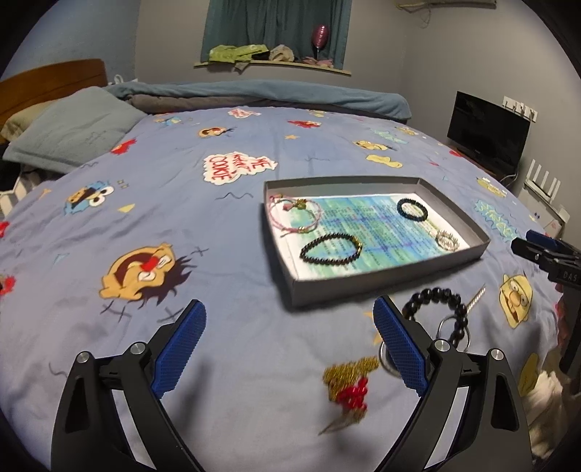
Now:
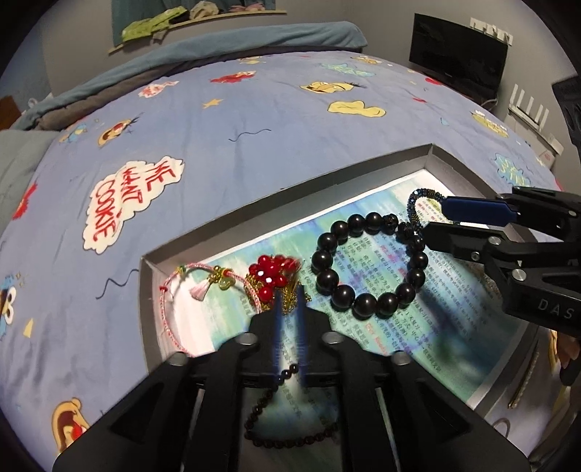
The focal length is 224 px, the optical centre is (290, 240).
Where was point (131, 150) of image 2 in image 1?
[232, 146]
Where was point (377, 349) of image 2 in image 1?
[370, 241]
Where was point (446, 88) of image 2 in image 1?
[465, 160]
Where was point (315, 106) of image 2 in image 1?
[359, 154]
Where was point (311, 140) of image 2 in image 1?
[352, 170]
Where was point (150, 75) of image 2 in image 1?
[235, 100]
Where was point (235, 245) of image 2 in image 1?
[308, 196]
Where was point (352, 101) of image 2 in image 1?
[383, 156]
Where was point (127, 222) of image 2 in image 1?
[242, 175]
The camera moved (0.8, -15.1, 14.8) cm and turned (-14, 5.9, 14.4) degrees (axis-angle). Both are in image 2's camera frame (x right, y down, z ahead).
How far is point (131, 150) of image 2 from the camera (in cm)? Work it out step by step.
In image 1: (232, 146)
Lens distortion: too large to triangulate
Depth: about 28.0 cm
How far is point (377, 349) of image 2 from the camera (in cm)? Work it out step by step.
In image 1: (370, 241)
Lens distortion: too large to triangulate
Depth: about 11.8 cm
